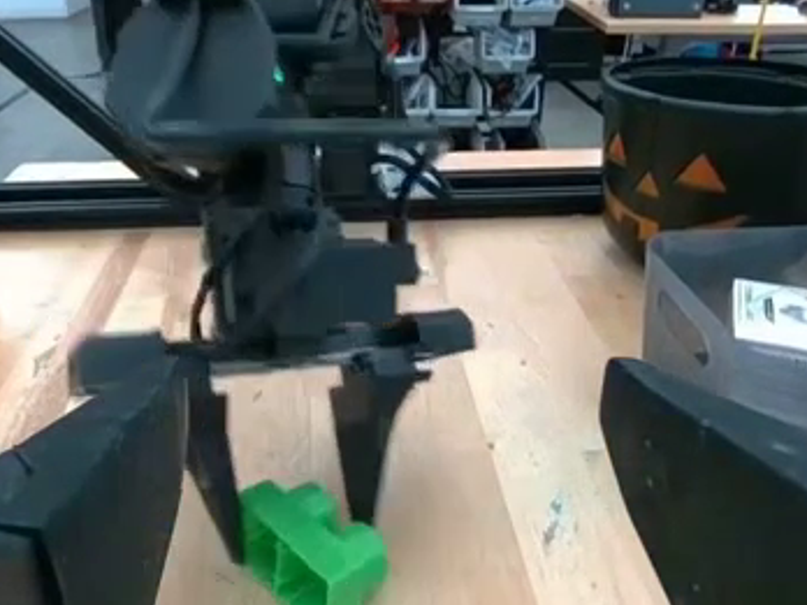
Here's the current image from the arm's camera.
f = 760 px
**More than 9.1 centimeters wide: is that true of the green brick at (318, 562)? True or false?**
false

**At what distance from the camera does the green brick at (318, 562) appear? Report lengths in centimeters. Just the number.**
28.6

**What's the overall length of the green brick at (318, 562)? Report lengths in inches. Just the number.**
2.6

